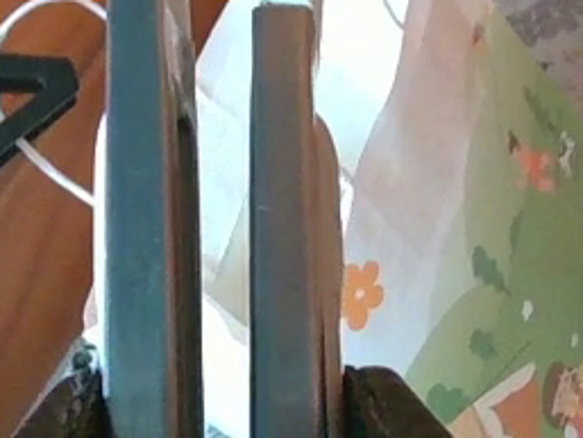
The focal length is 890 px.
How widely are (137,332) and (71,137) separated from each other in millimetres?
775

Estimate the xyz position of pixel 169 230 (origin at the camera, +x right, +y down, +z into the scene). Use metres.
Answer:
(-0.013, 0.001, 0.091)

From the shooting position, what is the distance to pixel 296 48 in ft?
0.332

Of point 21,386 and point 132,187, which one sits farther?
point 21,386

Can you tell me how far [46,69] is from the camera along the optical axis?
1.191ft

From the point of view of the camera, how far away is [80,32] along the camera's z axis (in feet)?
2.675

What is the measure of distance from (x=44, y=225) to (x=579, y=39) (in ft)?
1.643

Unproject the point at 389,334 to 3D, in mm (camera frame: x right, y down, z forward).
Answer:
(35, 41, 334)

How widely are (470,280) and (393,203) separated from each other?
5.9cm

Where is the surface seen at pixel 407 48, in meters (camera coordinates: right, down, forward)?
(0.044, -0.066, 0.342)

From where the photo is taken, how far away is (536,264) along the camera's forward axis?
0.408 metres

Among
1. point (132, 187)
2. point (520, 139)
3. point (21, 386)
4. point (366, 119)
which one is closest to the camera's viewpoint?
point (132, 187)

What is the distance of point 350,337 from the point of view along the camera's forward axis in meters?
0.321

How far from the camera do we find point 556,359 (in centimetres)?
42.0

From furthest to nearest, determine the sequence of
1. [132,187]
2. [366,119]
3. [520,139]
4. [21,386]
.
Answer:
1. [21,386]
2. [520,139]
3. [366,119]
4. [132,187]

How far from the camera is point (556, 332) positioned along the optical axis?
0.420 meters

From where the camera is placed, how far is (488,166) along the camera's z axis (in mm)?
380

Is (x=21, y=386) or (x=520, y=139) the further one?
(x=21, y=386)

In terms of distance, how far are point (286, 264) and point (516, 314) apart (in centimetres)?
31.5

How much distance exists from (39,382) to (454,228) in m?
0.626

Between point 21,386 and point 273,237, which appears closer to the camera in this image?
point 273,237

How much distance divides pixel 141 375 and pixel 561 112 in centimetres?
40.0

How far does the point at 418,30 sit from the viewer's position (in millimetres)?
350
